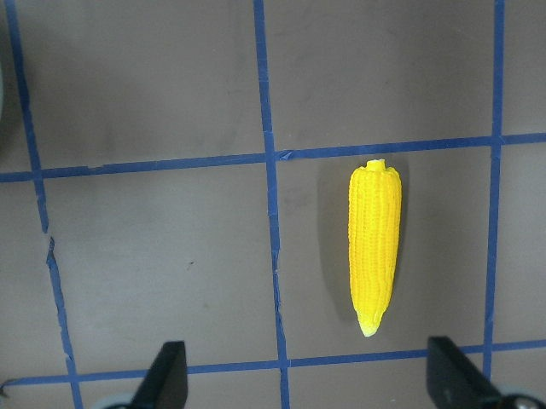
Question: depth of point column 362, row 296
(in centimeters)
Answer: Approximately 40.5 cm.

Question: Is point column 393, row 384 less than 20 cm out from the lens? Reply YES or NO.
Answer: NO.

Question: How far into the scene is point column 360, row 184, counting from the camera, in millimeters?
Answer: Approximately 383 mm.

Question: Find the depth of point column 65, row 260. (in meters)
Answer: Approximately 0.433 m.

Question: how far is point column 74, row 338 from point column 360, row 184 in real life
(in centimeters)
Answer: Approximately 36.3 cm.

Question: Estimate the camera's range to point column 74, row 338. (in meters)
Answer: Approximately 0.451 m.

